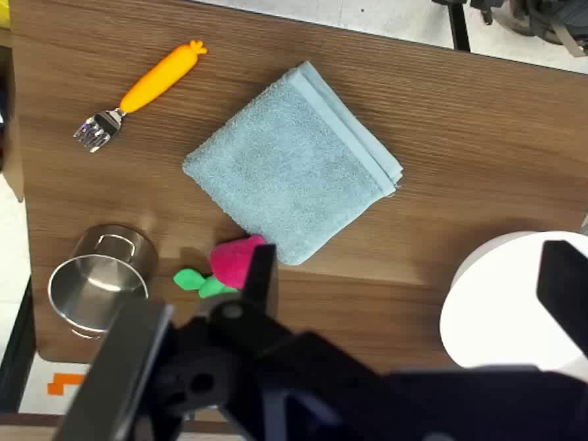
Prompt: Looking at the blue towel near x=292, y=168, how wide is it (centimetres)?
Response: Around 16.8 cm.

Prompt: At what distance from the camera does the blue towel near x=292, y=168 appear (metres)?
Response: Around 0.495 m.

